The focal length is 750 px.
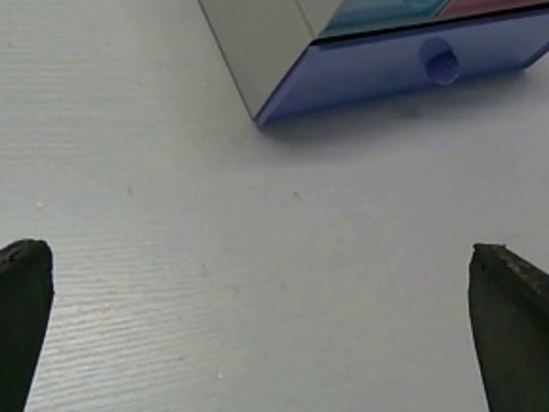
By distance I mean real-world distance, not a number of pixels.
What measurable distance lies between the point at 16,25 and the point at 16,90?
0.127 feet

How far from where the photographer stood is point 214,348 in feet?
1.17

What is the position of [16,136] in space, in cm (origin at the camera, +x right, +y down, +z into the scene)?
(-12.4, -3.4, 35.9)

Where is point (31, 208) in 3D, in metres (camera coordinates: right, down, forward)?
(-0.113, 0.001, 0.349)

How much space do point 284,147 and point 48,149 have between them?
128 millimetres

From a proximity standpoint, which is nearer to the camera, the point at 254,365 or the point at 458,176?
the point at 254,365

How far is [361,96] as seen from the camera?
17.48 inches

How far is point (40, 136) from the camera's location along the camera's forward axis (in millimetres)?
364

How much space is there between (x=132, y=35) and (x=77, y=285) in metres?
0.14

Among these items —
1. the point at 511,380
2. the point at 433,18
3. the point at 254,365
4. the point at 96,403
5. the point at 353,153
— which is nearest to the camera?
the point at 511,380

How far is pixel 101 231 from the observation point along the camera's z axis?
1.172 feet

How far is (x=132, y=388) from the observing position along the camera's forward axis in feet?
1.10

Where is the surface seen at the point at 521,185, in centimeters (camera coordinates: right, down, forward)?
(15.8, -1.3, 47.7)

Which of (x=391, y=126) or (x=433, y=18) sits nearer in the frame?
(x=433, y=18)

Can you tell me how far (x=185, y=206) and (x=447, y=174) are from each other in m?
0.17

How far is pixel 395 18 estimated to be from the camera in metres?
0.36

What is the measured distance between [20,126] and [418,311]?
228mm

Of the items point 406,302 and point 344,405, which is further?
point 406,302

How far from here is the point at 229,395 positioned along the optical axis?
0.35 m

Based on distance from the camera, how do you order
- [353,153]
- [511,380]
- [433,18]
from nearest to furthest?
[511,380]
[433,18]
[353,153]

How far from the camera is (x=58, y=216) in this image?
1.156ft

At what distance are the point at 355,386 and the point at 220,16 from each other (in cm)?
21.2

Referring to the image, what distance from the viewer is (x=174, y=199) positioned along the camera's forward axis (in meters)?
0.38
